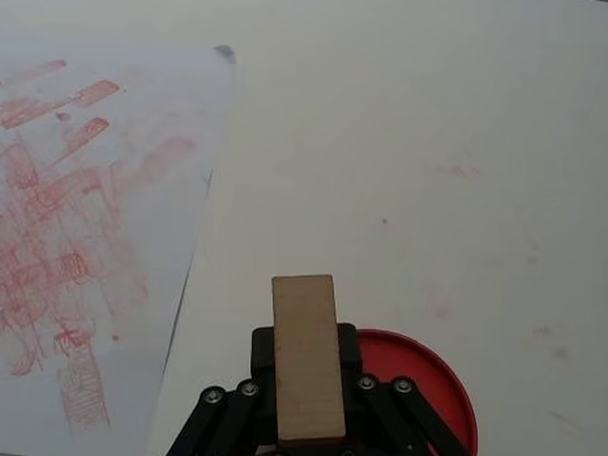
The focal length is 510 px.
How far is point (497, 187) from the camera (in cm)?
23.9
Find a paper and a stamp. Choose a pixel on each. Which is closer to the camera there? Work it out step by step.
Paper: at (20, 186), depth ≈ 21.5 cm
Stamp: at (305, 354), depth ≈ 14.2 cm
Depths: 14.2 < 21.5
Answer: stamp
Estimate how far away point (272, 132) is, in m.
0.246
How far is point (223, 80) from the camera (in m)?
0.263
